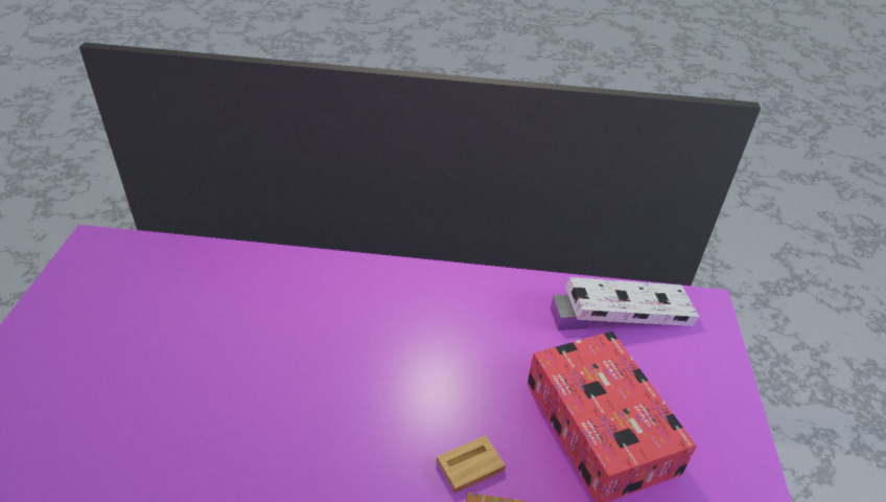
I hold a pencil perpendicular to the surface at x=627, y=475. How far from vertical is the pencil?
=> 89 deg.
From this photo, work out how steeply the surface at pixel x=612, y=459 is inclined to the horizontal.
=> 0 deg.
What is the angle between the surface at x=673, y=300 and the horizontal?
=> 10 deg.
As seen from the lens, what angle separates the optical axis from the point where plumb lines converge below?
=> 49 deg.
